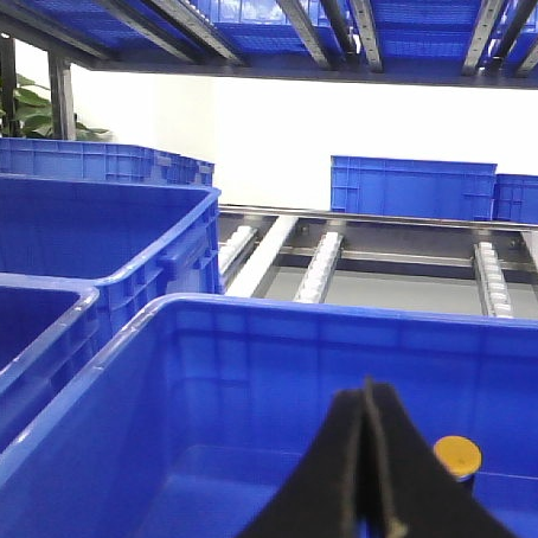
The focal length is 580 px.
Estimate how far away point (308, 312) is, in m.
0.498
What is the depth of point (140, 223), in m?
0.840
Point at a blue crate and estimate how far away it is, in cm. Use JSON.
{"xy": [275, 344], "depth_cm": 51.5}
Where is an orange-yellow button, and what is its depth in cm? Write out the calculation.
Position in the image: (458, 453)
Edge pixels: (442, 437), (477, 472)
Size in the image = sqrt((477 - 442)^2 + (472 - 437)^2) = 49 px
Real size ≈ 3.8 cm
Depth = focal length * real size / size in the image = 580 * 3.8 / 49 = 45.0 cm
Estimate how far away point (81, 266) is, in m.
0.876
